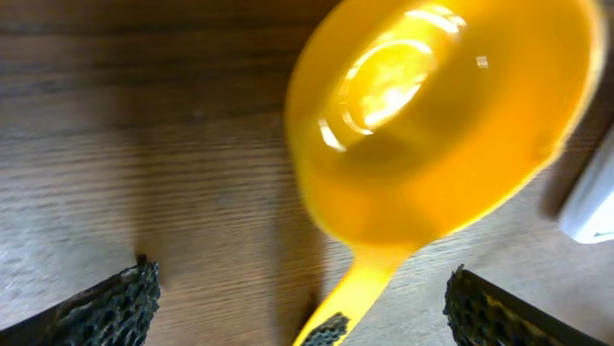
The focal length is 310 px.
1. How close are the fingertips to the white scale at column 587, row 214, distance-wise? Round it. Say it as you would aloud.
Thirteen centimetres
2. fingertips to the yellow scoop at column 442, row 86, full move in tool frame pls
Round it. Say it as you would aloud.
Right four centimetres, up six centimetres and forward two centimetres
